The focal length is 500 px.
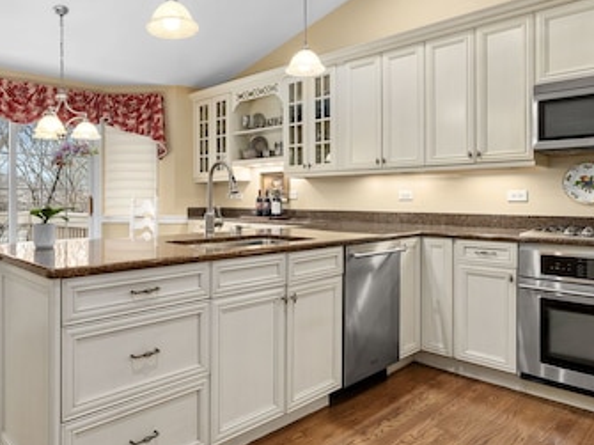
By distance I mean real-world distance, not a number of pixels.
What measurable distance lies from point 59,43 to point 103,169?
1503mm

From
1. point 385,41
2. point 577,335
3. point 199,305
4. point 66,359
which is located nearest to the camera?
point 66,359

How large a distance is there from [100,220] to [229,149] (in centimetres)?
158

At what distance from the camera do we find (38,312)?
164 cm

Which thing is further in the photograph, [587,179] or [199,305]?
[587,179]

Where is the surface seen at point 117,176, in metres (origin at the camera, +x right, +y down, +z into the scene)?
(-1.96, -0.50, 5.19)

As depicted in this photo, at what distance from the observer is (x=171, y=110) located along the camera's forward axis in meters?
5.32

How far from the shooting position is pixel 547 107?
3163 mm

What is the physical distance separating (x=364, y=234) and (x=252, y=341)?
1.03m

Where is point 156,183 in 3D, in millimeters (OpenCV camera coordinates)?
(-1560, -433, 5322)

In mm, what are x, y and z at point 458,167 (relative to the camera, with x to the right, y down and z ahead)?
(1063, -386, 3596)

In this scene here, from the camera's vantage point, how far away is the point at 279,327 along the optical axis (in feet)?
7.71

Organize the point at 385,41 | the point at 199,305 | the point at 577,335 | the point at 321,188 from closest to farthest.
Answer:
the point at 199,305
the point at 577,335
the point at 385,41
the point at 321,188

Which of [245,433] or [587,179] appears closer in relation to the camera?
[245,433]

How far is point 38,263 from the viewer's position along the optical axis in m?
1.60

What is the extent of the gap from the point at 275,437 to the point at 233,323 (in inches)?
26.1

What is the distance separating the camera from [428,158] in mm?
3724

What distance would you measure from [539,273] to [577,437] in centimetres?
81

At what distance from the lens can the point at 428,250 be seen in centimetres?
341

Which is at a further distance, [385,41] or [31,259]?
[385,41]

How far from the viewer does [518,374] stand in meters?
3.13

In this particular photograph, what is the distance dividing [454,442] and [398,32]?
294cm

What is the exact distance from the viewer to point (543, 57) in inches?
127
